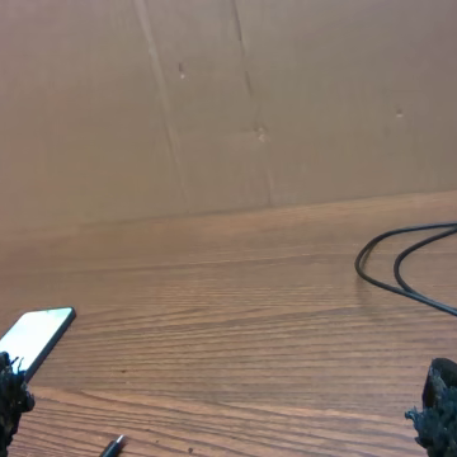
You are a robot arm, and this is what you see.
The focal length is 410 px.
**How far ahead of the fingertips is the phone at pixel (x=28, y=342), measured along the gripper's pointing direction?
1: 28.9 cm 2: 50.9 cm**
1: 28.9 cm

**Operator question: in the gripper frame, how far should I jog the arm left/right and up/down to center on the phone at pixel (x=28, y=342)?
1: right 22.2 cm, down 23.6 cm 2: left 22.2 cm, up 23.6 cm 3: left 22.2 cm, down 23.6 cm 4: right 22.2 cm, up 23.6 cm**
3: left 22.2 cm, down 23.6 cm

